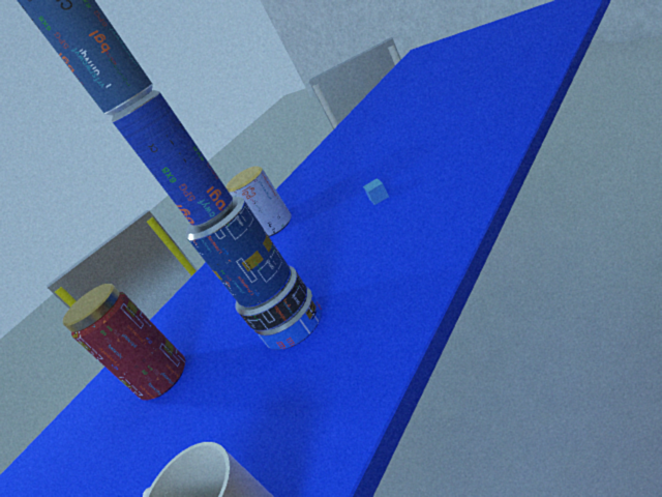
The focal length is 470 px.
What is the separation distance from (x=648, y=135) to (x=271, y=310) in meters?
2.226

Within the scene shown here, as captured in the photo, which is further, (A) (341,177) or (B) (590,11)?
(B) (590,11)

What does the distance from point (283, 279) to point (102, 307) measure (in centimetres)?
21.6

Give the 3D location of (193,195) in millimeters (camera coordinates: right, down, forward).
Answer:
(-137, -53, 467)

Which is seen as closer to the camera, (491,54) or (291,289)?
(291,289)

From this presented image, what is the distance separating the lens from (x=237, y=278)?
0.507 meters

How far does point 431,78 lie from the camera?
1.099m

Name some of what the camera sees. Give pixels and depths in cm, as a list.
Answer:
- can (174, 158): 44.8 cm
- jar (125, 342): 56.4 cm

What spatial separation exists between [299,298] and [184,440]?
0.203m

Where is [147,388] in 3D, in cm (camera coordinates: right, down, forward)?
(-23.4, 17.8, 59.5)

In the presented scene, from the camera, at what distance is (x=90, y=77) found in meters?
0.406

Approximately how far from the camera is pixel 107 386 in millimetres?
695

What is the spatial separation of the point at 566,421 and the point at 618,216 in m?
0.901

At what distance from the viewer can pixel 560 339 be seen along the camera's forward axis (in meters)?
1.494

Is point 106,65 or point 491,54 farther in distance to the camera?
point 491,54

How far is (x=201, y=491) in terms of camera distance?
0.388 meters

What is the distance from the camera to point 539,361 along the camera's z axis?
1466 millimetres

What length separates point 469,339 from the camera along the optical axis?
65.59 inches
